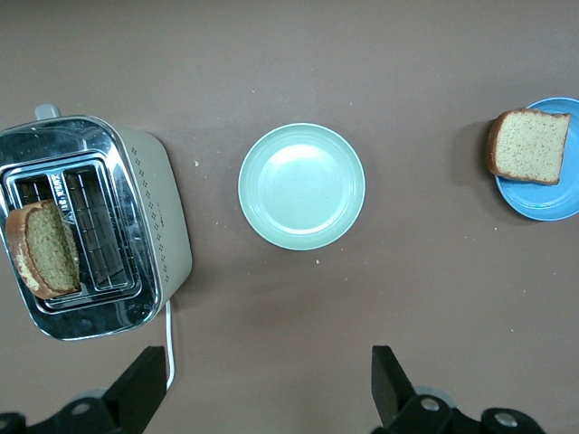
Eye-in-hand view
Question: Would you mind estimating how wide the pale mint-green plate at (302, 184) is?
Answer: Close to 19.9 centimetres.

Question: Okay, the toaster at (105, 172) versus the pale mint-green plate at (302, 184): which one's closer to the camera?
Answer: That's the toaster.

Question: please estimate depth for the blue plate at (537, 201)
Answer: Close to 58.7 centimetres.

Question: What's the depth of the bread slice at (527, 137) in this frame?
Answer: 54.2 centimetres from the camera.

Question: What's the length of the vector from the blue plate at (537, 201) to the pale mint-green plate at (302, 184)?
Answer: They're about 40.0 centimetres apart.

